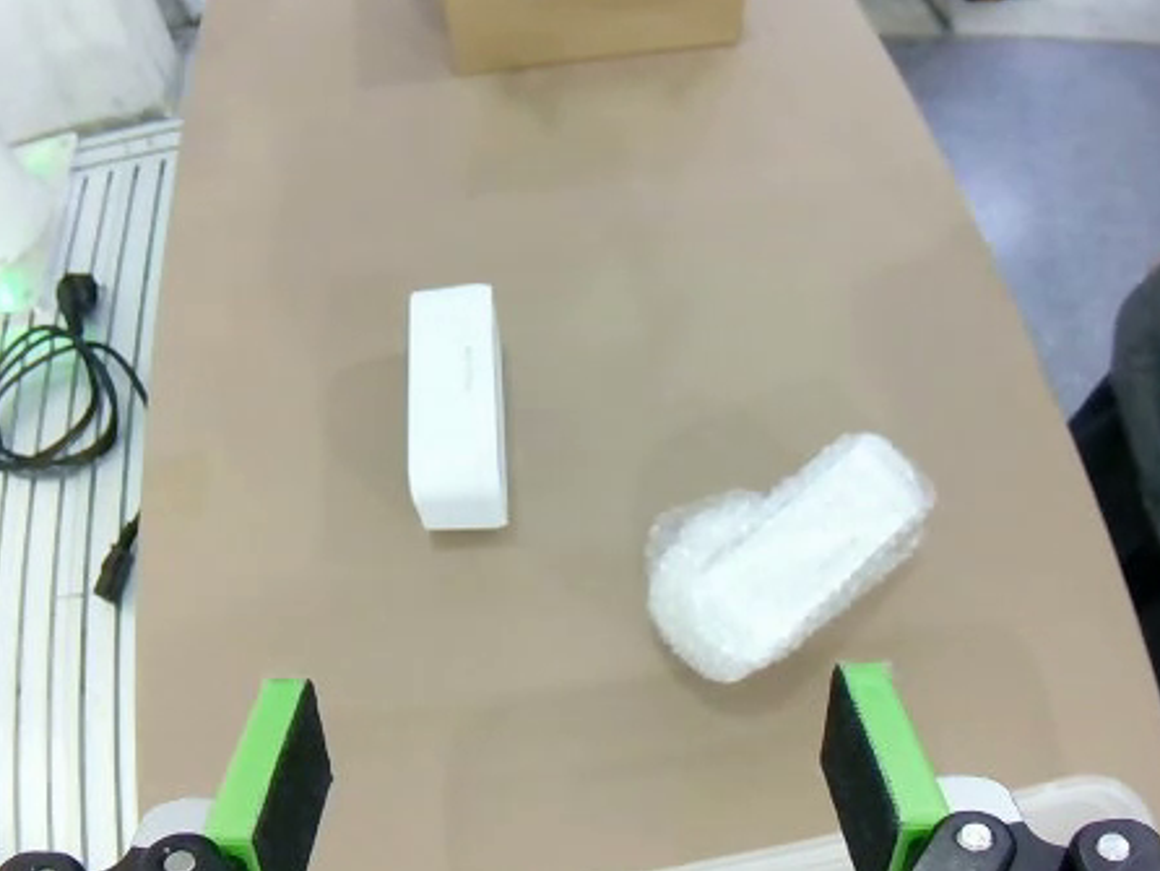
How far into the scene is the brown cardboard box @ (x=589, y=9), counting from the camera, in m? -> It's roughly 0.695 meters from the lens.
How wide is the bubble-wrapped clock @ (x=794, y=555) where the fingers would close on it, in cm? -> I'd estimate 7.2 centimeters.
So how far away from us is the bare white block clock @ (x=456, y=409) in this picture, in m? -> 0.502 meters.
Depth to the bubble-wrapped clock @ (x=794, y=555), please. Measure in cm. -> It's about 44.3 centimeters away.
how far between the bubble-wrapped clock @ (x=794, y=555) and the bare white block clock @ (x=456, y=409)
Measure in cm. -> Approximately 19.1 centimeters.
